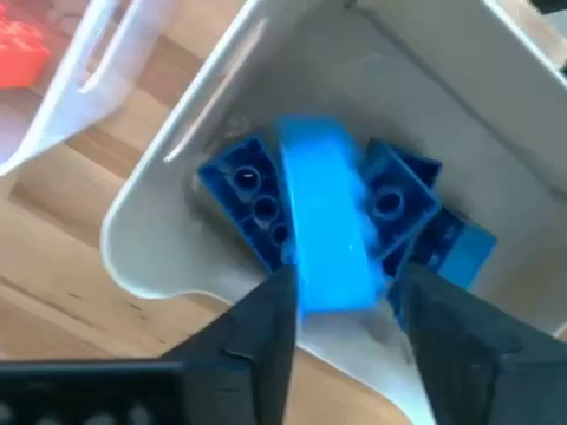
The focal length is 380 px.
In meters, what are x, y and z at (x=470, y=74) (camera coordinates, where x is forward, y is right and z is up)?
(0.151, 0.077, 0.057)

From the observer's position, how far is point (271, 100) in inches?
7.42

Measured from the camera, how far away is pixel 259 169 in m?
0.175

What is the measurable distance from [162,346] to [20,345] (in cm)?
8.1

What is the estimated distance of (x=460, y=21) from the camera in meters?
0.121

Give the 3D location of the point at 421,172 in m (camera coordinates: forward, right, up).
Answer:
(0.176, 0.065, 0.019)

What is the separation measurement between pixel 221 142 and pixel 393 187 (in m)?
0.089

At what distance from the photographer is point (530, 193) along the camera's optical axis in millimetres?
201

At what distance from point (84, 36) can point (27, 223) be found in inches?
5.63

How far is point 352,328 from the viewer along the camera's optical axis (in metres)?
0.215

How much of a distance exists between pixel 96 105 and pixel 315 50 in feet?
0.318

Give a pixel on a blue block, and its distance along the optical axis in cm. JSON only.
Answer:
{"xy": [327, 230], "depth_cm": 11.3}

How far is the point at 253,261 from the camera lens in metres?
0.202

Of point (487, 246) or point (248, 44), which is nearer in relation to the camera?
point (248, 44)

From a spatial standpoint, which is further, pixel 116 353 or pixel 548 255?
pixel 116 353

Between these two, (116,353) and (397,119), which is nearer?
(397,119)

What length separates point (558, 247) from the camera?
198 millimetres

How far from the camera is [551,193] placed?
199mm
